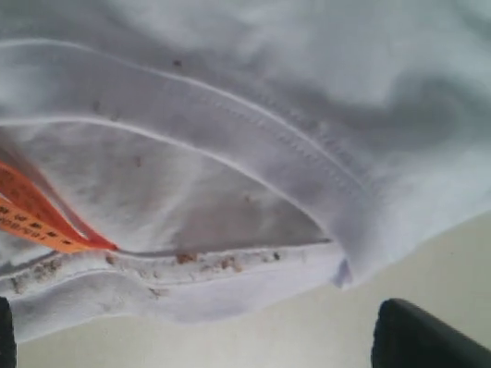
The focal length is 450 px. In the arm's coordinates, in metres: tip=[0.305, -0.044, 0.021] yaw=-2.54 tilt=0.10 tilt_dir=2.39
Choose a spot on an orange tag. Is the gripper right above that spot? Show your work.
Orange tag: pixel (25, 214)
Spot straight below the gripper: (190, 301)
Gap right in the picture ≈ -0.043 m
Gap up in the picture ≈ 0.026 m
Picture right, in the arm's axes = (cos(yaw), sin(yaw)) = (cos(-2.54), sin(-2.54)) = (-0.824, -0.566)
Picture up, in the arm's axes = (-sin(yaw), cos(yaw)) = (0.566, -0.824)
Move = gap right × picture right + gap up × picture up = -0.043 × (-0.824, -0.566) + 0.026 × (0.566, -0.824) = (0.050, 0.003) m
Target = tip + move = (0.305, -0.044) + (0.050, 0.003) = (0.355, -0.041) m
Length of the move = √(0.050² + 0.003²) = 0.050 m
Lined up (within 0.02 m)? 0.050 ≥ 0.02, so no
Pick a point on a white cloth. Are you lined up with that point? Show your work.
White cloth: pixel (290, 142)
Spot straight below the gripper: (190, 301)
Gap right in the picture ≈ 0.027 m
Gap up in the picture ≈ 0.042 m
Picture right, in the arm's axes = (cos(yaw), sin(yaw)) = (cos(-2.54), sin(-2.54)) = (-0.824, -0.566)
Picture up, in the arm's axes = (-sin(yaw), cos(yaw)) = (0.566, -0.824)
Move = gap right × picture right + gap up × picture up = 0.027 × (-0.824, -0.566) + 0.042 × (0.566, -0.824) = (0.002, -0.050) m
Target = tip + move = (0.305, -0.044) + (0.002, -0.050) = (0.307, -0.094) m
Length of the move = √(0.002² + (-0.050)²) = 0.050 m
Lined up (within 0.02 m)? 0.050 ≥ 0.02, so no
